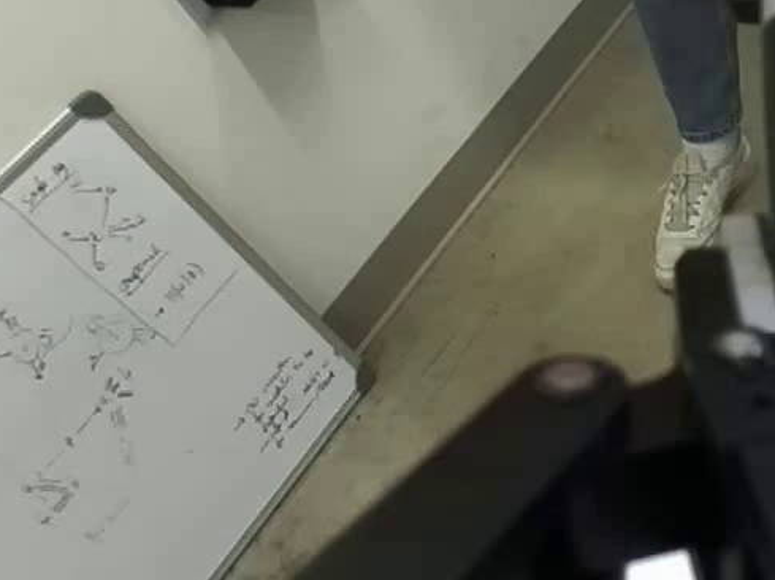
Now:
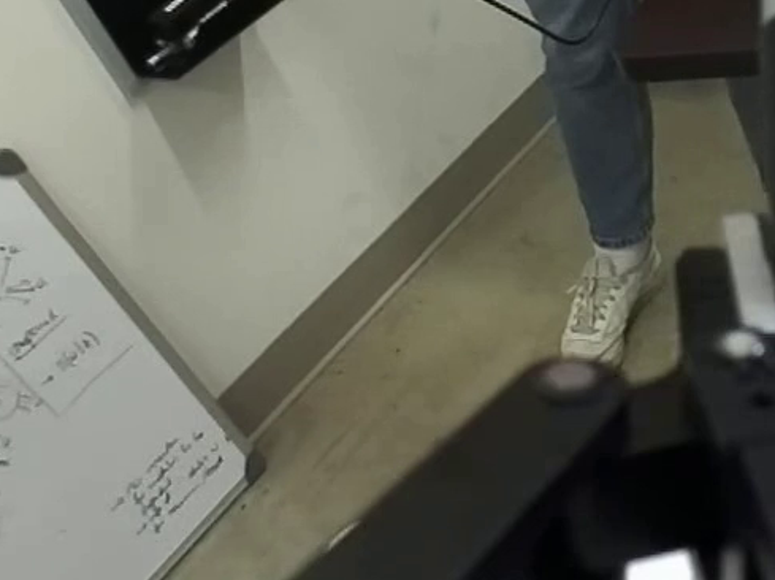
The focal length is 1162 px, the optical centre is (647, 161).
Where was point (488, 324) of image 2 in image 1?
[579, 224]
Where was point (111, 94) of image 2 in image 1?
[186, 25]
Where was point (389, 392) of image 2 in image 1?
[487, 297]
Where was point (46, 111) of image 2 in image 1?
[124, 49]
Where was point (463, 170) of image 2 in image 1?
[540, 69]
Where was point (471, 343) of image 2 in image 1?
[564, 244]
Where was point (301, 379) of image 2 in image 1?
[401, 290]
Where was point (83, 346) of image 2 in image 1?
[189, 277]
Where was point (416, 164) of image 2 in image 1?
[493, 68]
